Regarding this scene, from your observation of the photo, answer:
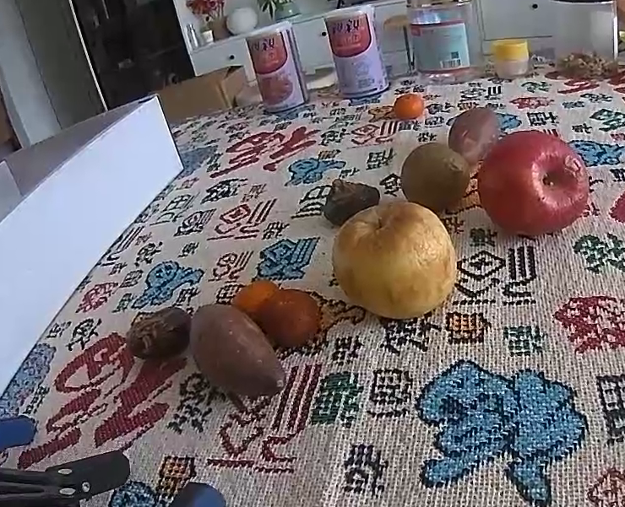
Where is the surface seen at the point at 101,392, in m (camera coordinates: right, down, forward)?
(-0.140, 0.082, 0.309)

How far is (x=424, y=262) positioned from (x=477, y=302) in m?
0.045

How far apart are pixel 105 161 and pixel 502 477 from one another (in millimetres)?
455

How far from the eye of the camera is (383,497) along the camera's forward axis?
191mm

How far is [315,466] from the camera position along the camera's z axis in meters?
0.213

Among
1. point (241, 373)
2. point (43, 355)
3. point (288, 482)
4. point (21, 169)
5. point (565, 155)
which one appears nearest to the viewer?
point (288, 482)

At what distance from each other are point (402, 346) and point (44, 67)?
16.397 feet

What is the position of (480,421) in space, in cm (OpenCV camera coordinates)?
(7.1, 7.2, 20.6)

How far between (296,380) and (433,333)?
0.076 m

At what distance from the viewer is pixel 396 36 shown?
2713 millimetres

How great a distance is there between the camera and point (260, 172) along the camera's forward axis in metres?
0.529

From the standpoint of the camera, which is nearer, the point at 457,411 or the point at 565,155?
the point at 457,411

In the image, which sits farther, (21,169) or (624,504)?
(21,169)

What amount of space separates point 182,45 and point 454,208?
3249 millimetres

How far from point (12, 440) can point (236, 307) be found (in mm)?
176

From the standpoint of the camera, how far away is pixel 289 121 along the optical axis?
64.8 cm

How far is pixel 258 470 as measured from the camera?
0.224 m

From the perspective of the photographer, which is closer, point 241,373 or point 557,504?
point 557,504

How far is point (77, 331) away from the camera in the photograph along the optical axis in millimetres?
384

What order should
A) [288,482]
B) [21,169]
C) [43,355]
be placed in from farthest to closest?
[21,169]
[43,355]
[288,482]

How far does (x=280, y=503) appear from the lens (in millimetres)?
205

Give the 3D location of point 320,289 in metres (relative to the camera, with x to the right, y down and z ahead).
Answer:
(0.005, 0.023, 0.325)

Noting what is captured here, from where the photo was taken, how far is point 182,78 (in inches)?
129.17
